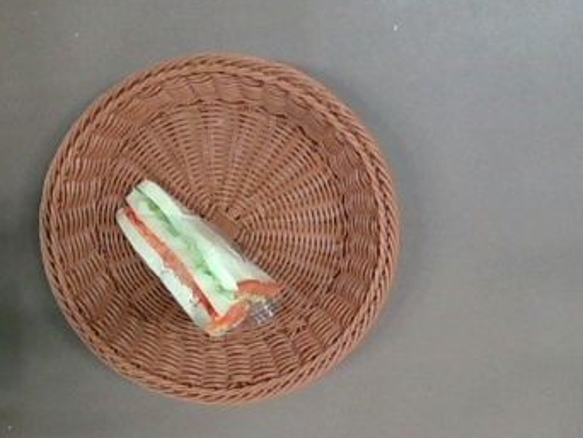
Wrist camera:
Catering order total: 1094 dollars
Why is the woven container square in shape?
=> It isn't square; the woven container is round.
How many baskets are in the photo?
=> One basket
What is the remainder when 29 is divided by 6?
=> The remainder is 5.
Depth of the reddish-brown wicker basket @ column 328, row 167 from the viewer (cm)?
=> 56.9 cm
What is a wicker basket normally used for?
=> It is normally used for holding, carrying or serving things such as food.
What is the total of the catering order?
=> The catering order total is 1094 dollars.
